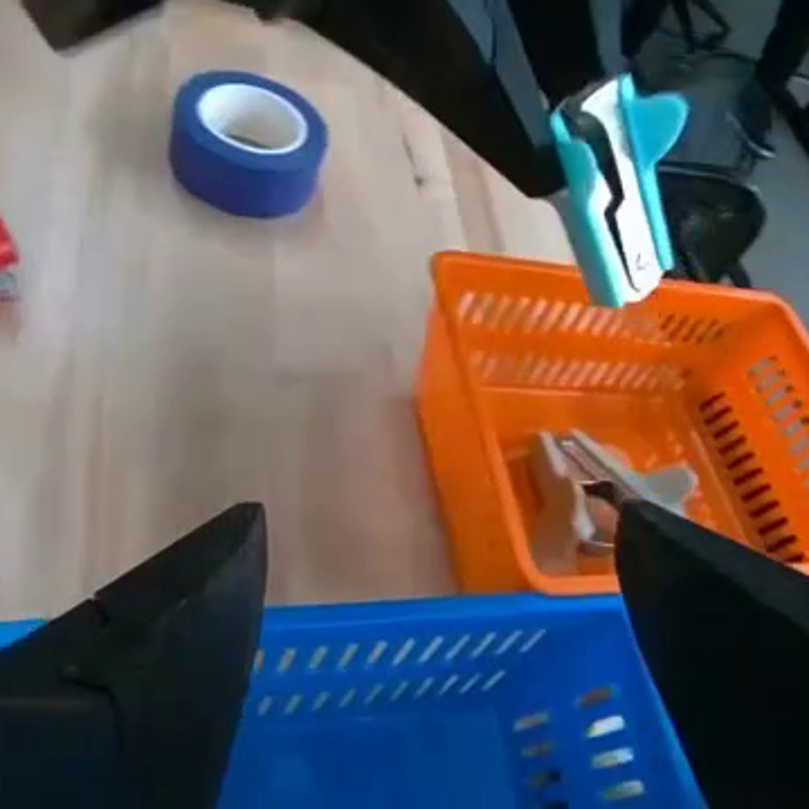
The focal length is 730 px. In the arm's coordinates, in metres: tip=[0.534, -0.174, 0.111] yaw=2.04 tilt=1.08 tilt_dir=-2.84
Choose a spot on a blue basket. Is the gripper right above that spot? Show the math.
Blue basket: at (473, 700)
Where the gripper would land: (327, 690)
Gap right in the image ≈ 0.047 m
Gap up in the image ≈ 0.010 m
Image right, in the arm's axes = (cos(yaw), sin(yaw)) = (cos(2.04), sin(2.04)) = (-0.452, 0.892)
Image up, in the arm's axes = (-sin(yaw), cos(yaw)) = (-0.892, -0.452)
Move = gap right × image right + gap up × image up = 0.047 × (-0.452, 0.892) + 0.010 × (-0.892, -0.452) = (-0.030, 0.037) m
New position = tip + move = (0.534, -0.174) + (-0.030, 0.037) = (0.504, -0.137) m
Length of the move = √((-0.030)² + 0.037²) = 0.048 m
Lined up (within 0.02 m)? 0.048 ≥ 0.02, so no
